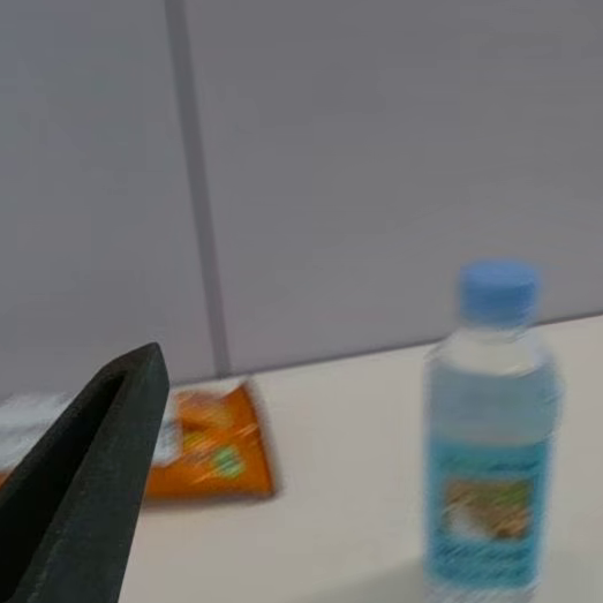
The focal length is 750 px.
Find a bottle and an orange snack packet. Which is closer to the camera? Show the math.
Bottle: at (491, 368), depth ≈ 30.5 cm
Orange snack packet: at (209, 462), depth ≈ 45.0 cm
Depths: 30.5 < 45.0
Closer to the camera: bottle
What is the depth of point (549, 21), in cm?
54.5
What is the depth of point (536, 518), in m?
0.339
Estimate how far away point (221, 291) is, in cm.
56.5
